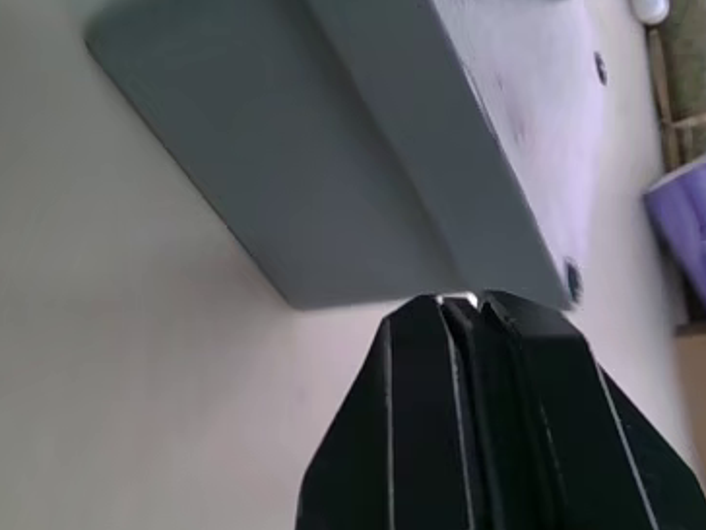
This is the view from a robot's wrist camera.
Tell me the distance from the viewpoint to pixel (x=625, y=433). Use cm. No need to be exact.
6 cm.

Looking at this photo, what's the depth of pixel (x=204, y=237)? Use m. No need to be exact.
0.13 m.

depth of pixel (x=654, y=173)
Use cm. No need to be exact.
51 cm.

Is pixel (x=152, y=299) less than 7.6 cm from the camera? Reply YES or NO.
NO.

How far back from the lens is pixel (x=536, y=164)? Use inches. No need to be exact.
4 in.

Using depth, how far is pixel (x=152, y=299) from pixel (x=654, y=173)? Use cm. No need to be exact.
46 cm.

